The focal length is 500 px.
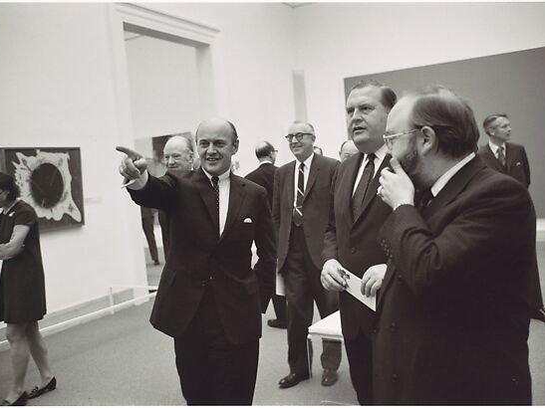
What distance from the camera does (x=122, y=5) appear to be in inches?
225

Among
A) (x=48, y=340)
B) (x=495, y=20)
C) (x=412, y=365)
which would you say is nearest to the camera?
(x=412, y=365)

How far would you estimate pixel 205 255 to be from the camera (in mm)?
2050

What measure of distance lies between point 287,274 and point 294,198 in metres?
0.56

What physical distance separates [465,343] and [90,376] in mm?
3193

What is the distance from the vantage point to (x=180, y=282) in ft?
6.72

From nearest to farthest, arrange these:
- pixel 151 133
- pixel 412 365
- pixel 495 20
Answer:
1. pixel 412 365
2. pixel 495 20
3. pixel 151 133

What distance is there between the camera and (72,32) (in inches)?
203

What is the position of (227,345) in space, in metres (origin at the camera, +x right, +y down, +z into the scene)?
(-0.19, 0.59, 2.07)

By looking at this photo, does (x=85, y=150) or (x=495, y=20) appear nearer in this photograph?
(x=85, y=150)

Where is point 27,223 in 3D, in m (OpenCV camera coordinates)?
(-1.55, 0.12, 3.14)

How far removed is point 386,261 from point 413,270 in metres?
0.66

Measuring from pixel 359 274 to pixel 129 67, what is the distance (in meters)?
9.14

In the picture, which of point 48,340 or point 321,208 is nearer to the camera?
point 321,208

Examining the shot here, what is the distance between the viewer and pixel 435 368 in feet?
4.12

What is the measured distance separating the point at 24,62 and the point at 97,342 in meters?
2.70

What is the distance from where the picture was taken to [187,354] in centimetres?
208

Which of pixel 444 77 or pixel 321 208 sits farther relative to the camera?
pixel 444 77

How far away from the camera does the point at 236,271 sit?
2126 millimetres

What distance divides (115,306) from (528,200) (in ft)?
13.1

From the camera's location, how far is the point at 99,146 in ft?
17.9

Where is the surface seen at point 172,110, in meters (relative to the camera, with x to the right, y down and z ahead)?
(-1.93, -1.81, 9.65)

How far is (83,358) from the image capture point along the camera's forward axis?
4.05 m
